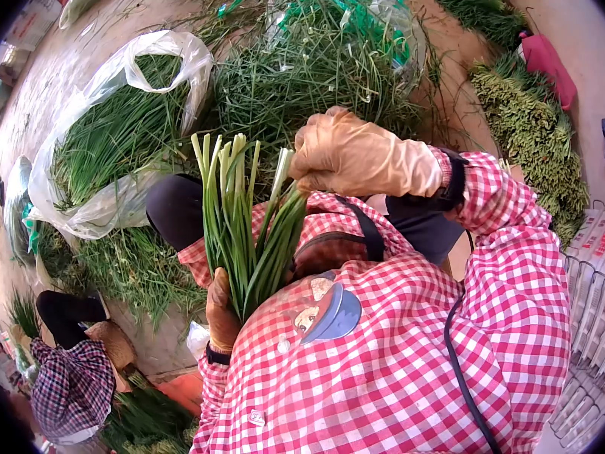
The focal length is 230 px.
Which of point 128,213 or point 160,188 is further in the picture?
point 128,213

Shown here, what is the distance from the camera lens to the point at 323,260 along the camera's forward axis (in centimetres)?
32.0

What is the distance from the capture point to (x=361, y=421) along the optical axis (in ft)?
2.610

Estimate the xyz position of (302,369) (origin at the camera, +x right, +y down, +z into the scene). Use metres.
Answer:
(-0.001, 0.114, 0.162)

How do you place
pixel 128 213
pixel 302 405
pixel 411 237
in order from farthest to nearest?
pixel 128 213 → pixel 411 237 → pixel 302 405

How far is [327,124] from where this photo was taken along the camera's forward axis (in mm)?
216

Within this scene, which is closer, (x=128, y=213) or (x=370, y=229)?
(x=370, y=229)

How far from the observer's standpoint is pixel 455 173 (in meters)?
0.181

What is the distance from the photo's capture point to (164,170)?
1.578ft

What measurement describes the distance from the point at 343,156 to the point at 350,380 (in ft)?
0.580

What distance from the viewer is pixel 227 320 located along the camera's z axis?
10.72 inches

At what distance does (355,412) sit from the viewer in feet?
2.626

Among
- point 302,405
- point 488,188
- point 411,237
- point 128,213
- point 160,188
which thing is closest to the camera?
point 302,405

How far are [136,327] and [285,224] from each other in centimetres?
107.7

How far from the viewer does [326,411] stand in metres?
0.117

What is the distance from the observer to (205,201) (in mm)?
238

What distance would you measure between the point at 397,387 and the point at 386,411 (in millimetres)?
1074

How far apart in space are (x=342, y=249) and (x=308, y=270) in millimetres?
57

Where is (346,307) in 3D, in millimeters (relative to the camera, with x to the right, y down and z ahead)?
(40, 74, 203)

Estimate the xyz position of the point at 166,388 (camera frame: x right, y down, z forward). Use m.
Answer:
(-0.728, 0.861, 0.864)

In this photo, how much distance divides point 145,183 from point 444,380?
647mm

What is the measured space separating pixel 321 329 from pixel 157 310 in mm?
920
